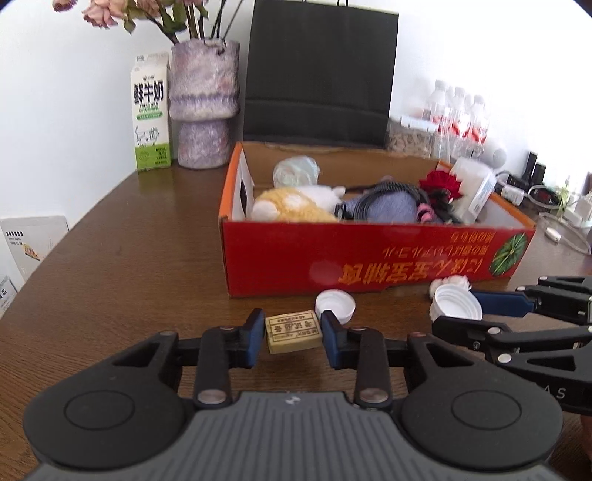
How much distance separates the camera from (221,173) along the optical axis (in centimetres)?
45.8

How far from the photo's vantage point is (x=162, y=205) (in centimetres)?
34.7

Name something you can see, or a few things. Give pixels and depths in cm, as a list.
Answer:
- tan block (293, 331): 14.1 cm

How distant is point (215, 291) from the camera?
0.220m

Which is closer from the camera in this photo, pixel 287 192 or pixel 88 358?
pixel 88 358

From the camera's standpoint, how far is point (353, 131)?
0.454 metres

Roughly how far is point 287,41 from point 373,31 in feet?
0.489

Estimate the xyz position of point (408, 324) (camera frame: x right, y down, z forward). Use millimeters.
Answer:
(91, 61, 201)

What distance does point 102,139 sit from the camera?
1.686ft

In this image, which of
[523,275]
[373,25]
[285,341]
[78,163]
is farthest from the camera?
[78,163]

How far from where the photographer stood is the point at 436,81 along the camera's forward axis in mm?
465

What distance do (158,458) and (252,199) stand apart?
0.341m

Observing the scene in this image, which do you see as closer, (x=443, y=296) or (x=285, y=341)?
(x=285, y=341)

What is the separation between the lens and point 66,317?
0.560 ft

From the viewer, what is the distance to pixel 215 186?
0.407 meters

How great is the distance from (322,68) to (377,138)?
0.161 metres

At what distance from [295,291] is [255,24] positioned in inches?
16.96

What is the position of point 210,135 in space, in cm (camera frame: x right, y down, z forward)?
(-14.8, -20.1, 44.9)
